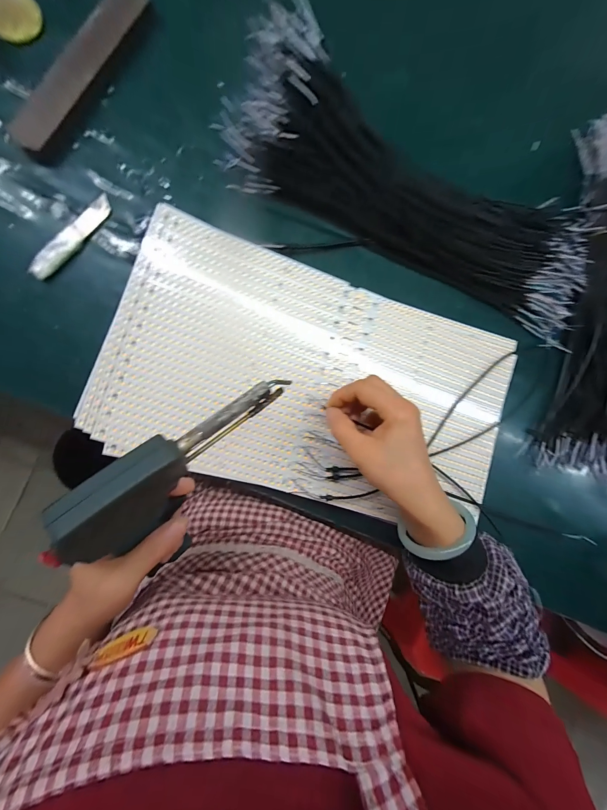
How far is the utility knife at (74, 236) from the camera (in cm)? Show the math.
Edge pixels: (33, 275), (109, 202)
True size across the line of sight ~ 10.6 cm
Size in the image = sqrt((109 - 33)**2 + (275 - 202)**2) = 105 px
Focal length ~ 300 px
Distance from the camera = focal length * true size / size in the image = 300 * 10.6 / 105 = 30.3 cm
